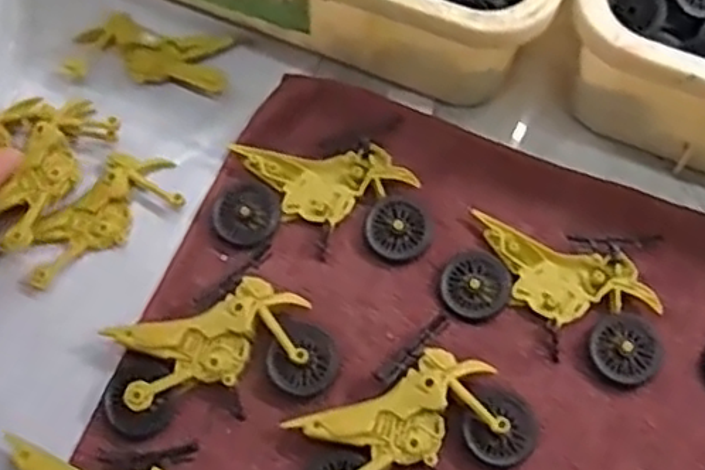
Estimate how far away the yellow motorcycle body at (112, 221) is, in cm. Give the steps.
Edges: (25, 286), (175, 192)
Physical span ≈ 10.0 cm
Span in pixels = √((175 - 25)² + (286 - 192)²) = 177 px
Focal length ≈ 810 px
Distance from the camera = focal length · physical span / span in pixels = 810 · 10.0 / 177 = 45.8 cm
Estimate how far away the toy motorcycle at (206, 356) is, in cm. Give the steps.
Edges: (110, 422), (305, 348)
Physical span ≈ 10.8 cm
Span in pixels = √((305 - 110)² + (422 - 348)²) = 209 px
Distance from the camera = focal length · physical span / span in pixels = 810 · 10.8 / 209 = 41.9 cm
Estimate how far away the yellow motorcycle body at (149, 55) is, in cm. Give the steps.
Edges: (64, 61), (227, 81)
Physical span ≈ 10.0 cm
Span in pixels = √((227 - 64)² + (81 - 61)²) = 164 px
Distance from the camera = focal length · physical span / span in pixels = 810 · 10.0 / 164 = 49.4 cm
